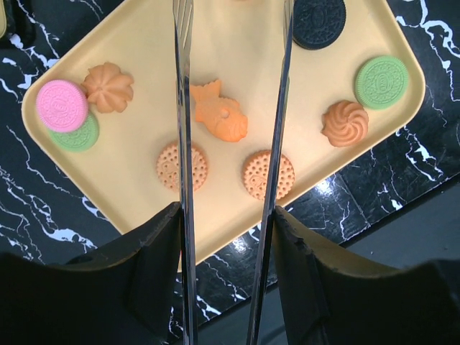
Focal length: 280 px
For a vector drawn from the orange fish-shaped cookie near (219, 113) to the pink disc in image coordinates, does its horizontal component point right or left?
left

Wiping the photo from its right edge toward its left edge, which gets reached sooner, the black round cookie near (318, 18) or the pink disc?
the black round cookie

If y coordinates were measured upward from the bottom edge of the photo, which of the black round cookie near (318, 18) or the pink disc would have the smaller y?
the pink disc

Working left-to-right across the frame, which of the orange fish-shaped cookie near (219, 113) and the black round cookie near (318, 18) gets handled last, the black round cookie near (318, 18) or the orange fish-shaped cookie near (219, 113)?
the black round cookie

